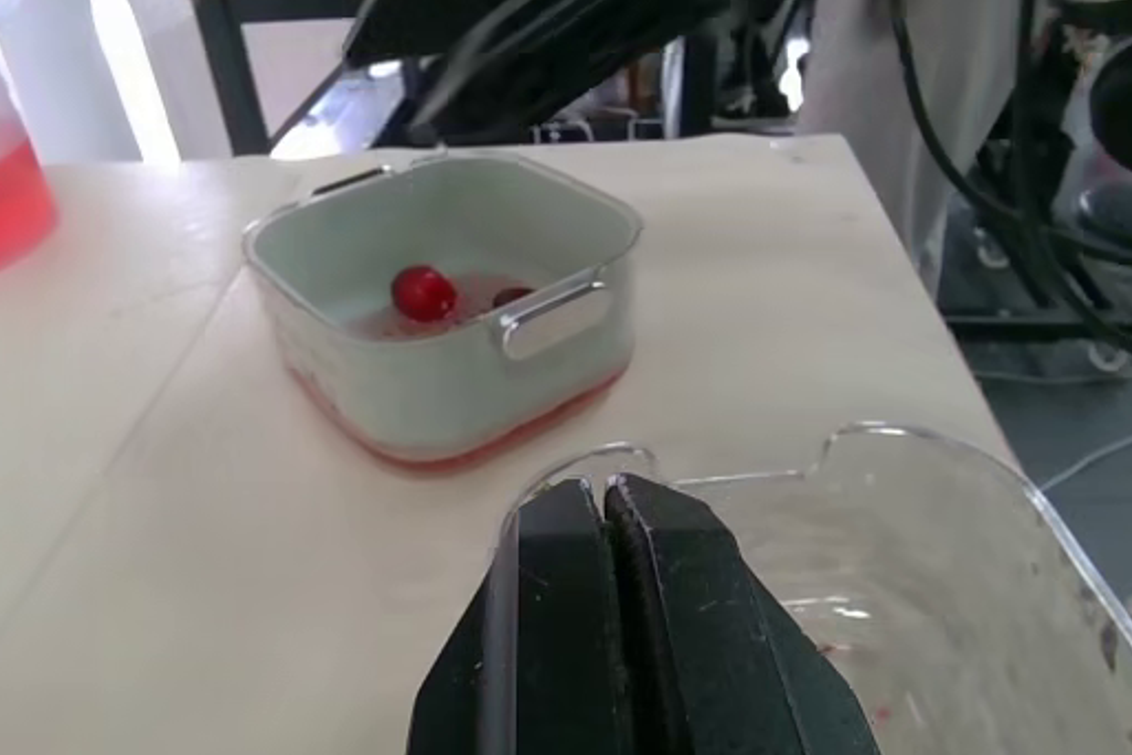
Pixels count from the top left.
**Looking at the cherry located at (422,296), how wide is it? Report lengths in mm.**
30 mm

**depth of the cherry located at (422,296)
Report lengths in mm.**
418 mm

